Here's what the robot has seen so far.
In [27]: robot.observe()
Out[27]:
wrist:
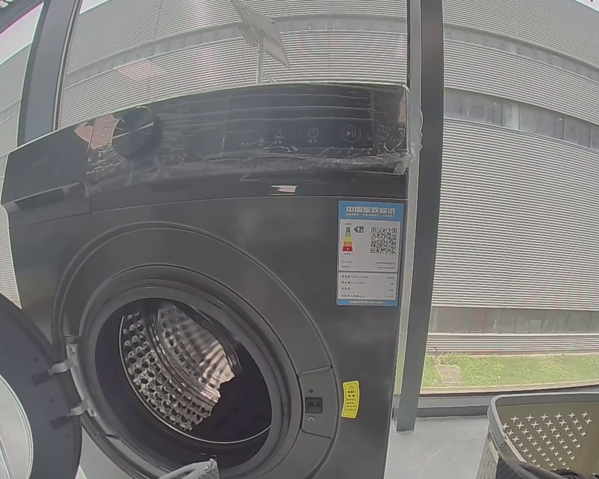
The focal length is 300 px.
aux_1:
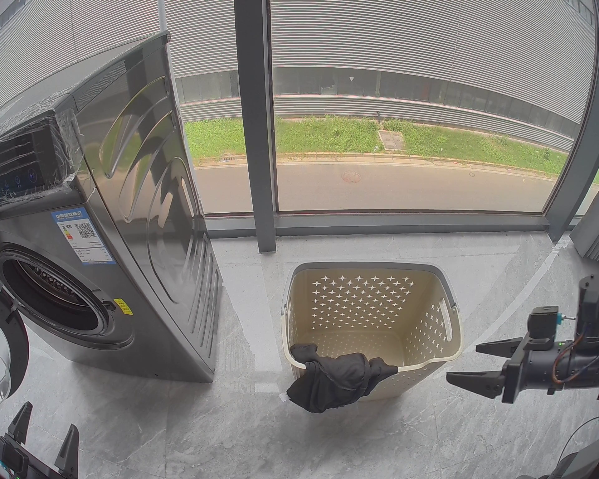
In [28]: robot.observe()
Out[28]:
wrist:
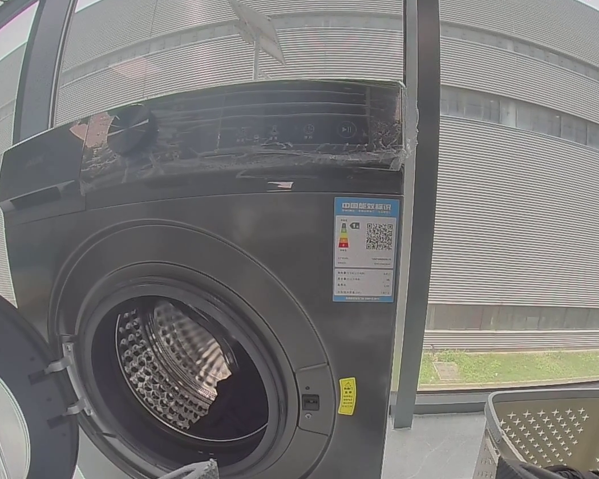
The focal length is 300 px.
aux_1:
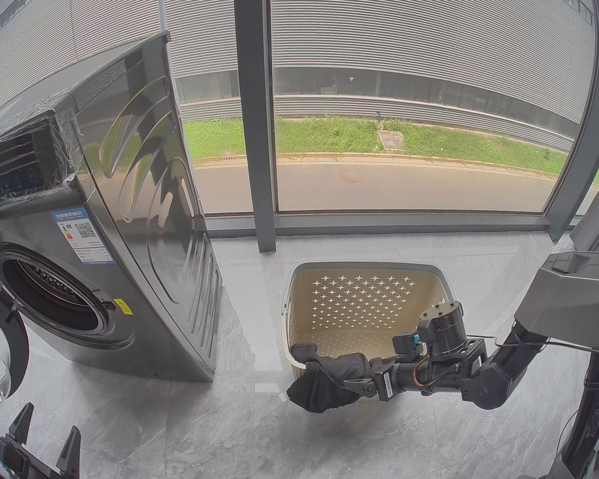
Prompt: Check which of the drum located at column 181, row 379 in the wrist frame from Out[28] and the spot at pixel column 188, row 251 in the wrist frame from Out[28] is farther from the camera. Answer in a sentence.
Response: The drum located at column 181, row 379 in the wrist frame from Out[28] is further.

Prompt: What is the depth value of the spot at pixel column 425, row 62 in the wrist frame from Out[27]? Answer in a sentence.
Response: It's 768 mm away.

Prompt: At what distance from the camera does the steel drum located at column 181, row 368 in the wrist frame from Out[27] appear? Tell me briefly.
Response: Around 599 mm.

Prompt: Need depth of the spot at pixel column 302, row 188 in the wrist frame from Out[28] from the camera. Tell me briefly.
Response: About 311 mm from the camera.

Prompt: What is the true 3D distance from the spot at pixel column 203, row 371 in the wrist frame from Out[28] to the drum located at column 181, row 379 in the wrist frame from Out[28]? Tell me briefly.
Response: Around 53 mm, point to point.

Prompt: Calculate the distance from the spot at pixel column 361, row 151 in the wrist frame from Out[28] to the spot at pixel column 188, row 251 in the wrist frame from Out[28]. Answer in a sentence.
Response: That's roughly 218 mm.

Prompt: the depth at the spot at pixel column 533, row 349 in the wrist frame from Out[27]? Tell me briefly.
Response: Close to 877 mm.

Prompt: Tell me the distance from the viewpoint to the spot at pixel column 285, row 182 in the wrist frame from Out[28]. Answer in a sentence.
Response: It's about 311 mm away.

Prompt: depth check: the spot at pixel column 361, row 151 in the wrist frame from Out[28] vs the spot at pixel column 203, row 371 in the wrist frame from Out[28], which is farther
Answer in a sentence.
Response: The spot at pixel column 203, row 371 in the wrist frame from Out[28] is the more distant one.

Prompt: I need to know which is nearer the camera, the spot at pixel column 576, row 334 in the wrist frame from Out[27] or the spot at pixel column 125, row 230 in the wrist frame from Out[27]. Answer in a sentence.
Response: The spot at pixel column 125, row 230 in the wrist frame from Out[27] is nearer the lens.

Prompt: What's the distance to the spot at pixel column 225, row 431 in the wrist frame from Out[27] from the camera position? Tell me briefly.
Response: Looks like 478 mm.

